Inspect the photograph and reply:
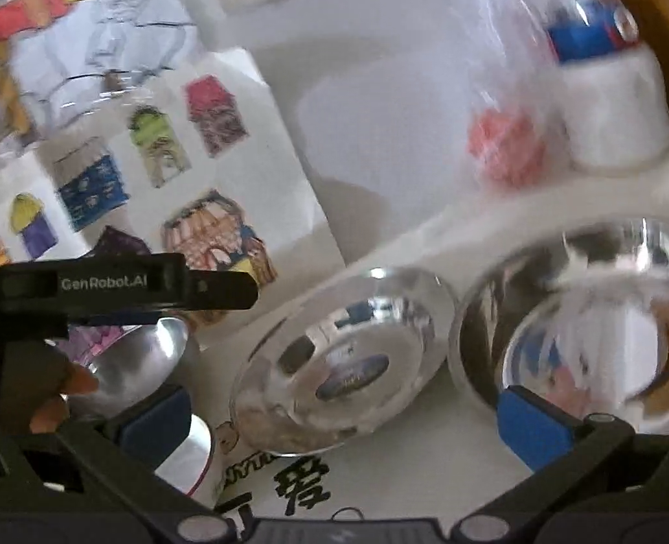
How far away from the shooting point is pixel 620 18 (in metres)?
0.29

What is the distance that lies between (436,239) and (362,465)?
0.753 feet

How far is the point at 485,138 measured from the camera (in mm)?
404

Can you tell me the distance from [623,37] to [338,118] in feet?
0.84

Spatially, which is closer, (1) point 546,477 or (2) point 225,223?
(1) point 546,477

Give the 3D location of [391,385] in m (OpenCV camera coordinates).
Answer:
(0.035, 0.070, 0.291)

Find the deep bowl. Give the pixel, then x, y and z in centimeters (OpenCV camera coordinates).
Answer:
[608, 322], at (15.0, 2.8, 23.2)

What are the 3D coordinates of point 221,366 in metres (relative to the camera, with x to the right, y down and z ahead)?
(-0.097, 0.081, 0.398)

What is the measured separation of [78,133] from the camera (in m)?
0.34

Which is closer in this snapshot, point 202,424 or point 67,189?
point 202,424

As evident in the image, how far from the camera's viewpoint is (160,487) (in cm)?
6.5

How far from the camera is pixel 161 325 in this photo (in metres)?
0.39

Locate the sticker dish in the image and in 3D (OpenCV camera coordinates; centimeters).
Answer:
(346, 361), at (0.8, 6.3, 33.2)

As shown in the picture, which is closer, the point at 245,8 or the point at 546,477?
the point at 546,477

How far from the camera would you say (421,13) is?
0.39 meters

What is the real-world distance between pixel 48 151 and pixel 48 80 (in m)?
0.06

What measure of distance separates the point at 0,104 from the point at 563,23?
0.47 meters

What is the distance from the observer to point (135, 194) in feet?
1.24

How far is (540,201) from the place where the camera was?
0.39 m
